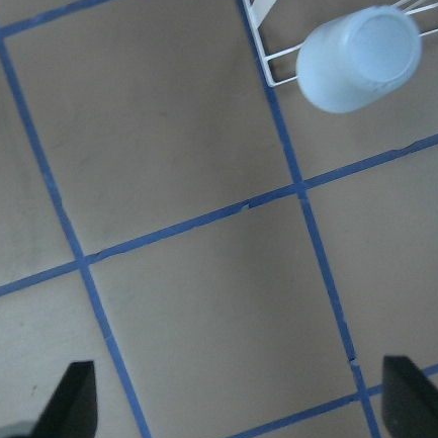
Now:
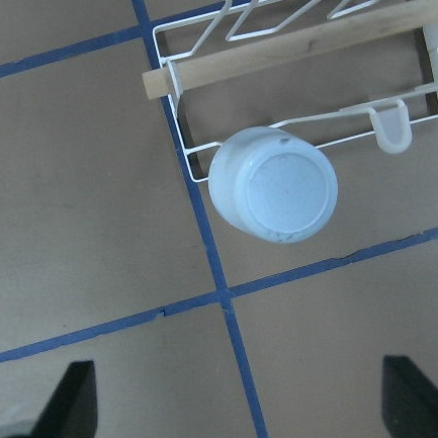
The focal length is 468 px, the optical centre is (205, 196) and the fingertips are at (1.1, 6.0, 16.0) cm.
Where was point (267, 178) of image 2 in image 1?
[366, 37]
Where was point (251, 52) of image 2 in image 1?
out of view
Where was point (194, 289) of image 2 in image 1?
[274, 183]
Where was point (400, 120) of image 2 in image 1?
out of view
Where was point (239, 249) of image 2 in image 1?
[312, 145]
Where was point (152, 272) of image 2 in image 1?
[237, 170]
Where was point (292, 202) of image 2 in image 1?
[387, 56]
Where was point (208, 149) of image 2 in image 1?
[284, 55]
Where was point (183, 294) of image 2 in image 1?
[265, 188]
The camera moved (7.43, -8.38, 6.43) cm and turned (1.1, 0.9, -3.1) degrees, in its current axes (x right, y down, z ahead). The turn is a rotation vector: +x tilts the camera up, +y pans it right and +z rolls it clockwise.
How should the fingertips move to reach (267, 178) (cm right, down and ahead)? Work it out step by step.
In image 1: (366, 37)
Lens distortion: small
Corrected for the turn = (366, 37) rotated by (-1.1, -0.9, 3.1) degrees = (365, 56)
Parallax in y = 56 − 178 = -122 px
Pixels from centre = 56 − 196 = -140 px
Depth = (focal length × move down − pixels from centre × move ahead) / parallax = (468 × (-8.38) − (-140) × 6.43) / (-122) = (-3921.84 − (-900.2)) / (-122) = -3021.64 / (-122) = 24.8 cm
Right of the camera = (x − centre x) × depth / focal length = (267 − 205) × 24.8 / 468 = 3.3 cm
Down from the camera = (y − centre y) × depth / focal length = (178 − 196) × 24.8 / 468 = -1.0 cm
Offset = (right, down, depth) − fingertips = (3.3, -1.0, 24.8) − (1.1, 6.0, 16.0) = (2.2, -7.0, 8.8) cm
Between the fingers? no
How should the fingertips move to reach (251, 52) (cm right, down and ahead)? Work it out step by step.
In image 1: out of view, so can't triangulate
Depth ≈ 23.0 cm
Right of the camera = (x − centre x) × depth / focal length = (251 − 205) × 23.0 / 468 = 2.3 cm
Down from the camera = (y − centre y) × depth / focal length = (52 − 196) × 23.0 / 468 = -7.1 cm
Offset = (right, down, depth) − fingertips = (2.3, -7.1, 23.0) − (1.1, 6.0, 16.0) = (1.2, -13.1, 7.0) cm
Between the fingers? no
